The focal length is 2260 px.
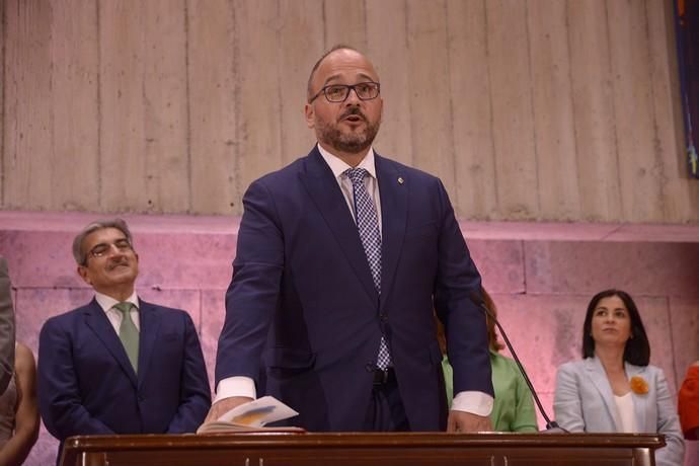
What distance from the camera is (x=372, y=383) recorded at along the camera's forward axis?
504cm

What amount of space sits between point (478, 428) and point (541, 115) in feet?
17.8

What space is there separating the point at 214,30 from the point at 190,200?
81 centimetres

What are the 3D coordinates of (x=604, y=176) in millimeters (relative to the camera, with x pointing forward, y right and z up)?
(10367, 1167, 257)

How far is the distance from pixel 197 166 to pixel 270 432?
18.9 ft

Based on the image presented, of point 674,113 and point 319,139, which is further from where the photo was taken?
point 674,113

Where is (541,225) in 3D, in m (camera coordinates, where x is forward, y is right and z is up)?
(10.29, 0.87, 0.03)

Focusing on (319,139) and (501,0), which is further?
(501,0)

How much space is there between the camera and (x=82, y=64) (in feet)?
31.1

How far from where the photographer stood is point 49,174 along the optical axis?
364 inches

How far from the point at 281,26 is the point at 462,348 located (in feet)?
16.0

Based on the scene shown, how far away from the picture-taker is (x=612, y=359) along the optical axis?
9562mm

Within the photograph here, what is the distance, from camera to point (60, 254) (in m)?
10.8

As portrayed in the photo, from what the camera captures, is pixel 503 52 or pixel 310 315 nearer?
pixel 310 315

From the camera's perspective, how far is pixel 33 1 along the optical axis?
9.55 metres

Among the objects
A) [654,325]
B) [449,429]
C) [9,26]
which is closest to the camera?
[449,429]

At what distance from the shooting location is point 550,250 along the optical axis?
39.6 ft

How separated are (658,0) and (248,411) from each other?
7075mm

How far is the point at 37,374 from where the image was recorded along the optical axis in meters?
8.12

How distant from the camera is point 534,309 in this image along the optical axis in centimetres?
1184

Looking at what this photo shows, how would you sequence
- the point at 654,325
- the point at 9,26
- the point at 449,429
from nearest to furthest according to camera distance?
the point at 449,429 < the point at 9,26 < the point at 654,325

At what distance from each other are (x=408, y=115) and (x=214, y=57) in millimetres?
947

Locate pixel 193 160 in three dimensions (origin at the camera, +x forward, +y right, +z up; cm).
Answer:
(954, -66, 31)
